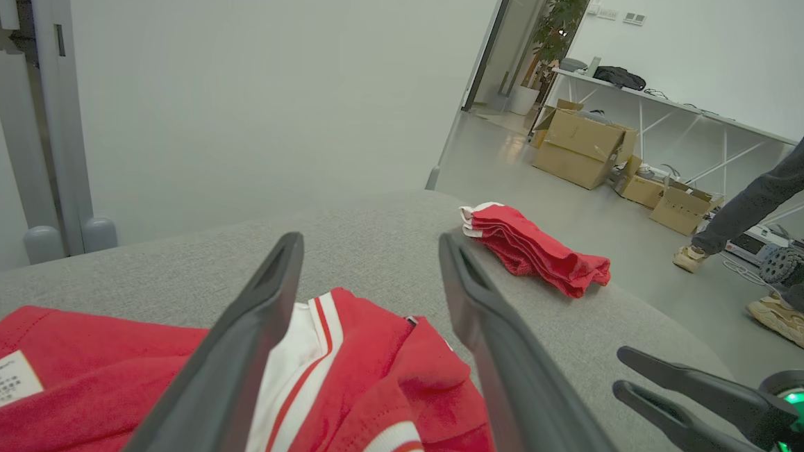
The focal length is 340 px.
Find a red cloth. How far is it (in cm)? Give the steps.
Position in the image: (531, 253)
Endpoints: (472, 219), (590, 282)
Size in pixels = sqrt((590 - 472)^2 + (282 - 219)^2) = 134 px
Real size: about 14.0 cm
Distance = focal length * real size / size in pixels = 340 * 14.0 / 134 = 35.5 cm
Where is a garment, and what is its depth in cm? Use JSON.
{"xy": [374, 357], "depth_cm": 18.6}
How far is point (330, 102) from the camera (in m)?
0.70
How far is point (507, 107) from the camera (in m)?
4.05
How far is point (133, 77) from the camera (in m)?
0.45
